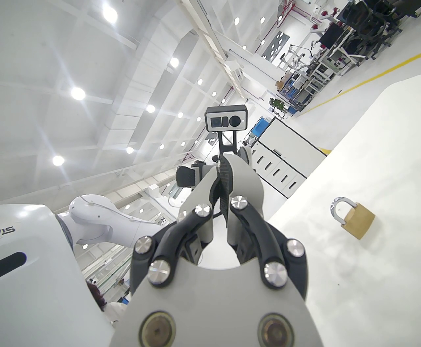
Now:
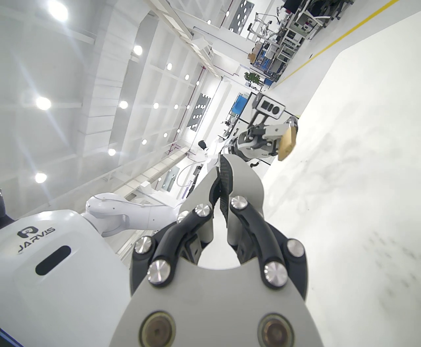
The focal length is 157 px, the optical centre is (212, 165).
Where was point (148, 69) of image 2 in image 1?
[179, 80]
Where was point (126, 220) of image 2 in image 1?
[109, 232]
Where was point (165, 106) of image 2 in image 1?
[188, 117]
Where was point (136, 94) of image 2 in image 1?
[164, 101]
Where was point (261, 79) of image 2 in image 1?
[286, 107]
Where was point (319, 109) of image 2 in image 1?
[361, 147]
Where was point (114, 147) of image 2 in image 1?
[133, 146]
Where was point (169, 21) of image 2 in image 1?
[208, 41]
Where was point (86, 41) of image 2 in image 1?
[129, 46]
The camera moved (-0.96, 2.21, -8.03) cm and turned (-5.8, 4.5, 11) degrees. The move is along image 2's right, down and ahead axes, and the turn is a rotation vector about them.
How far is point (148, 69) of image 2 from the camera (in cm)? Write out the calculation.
Same point in image 1: (179, 80)
Lens distortion: small
With the camera's turn undone = (179, 80) rotated by (5.8, -4.5, -11) degrees = (145, 66)
Disparity in x = 145 - 148 = -3 px, too small to triangulate
Depth: about 388.1 cm
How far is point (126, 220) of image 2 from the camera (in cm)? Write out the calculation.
Same point in image 1: (109, 232)
Lens distortion: too large to triangulate
Depth: about 55.4 cm
